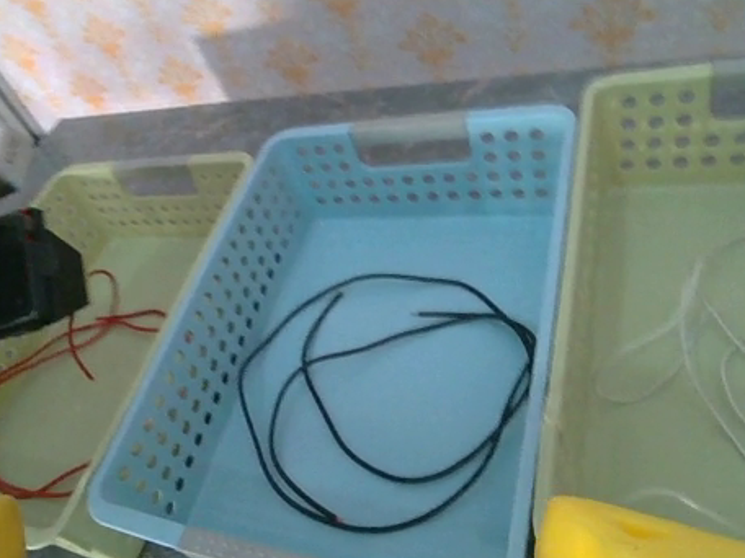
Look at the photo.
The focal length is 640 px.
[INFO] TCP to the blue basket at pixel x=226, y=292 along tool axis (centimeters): 31
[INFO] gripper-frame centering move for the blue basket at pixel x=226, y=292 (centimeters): left by 4; down by 12
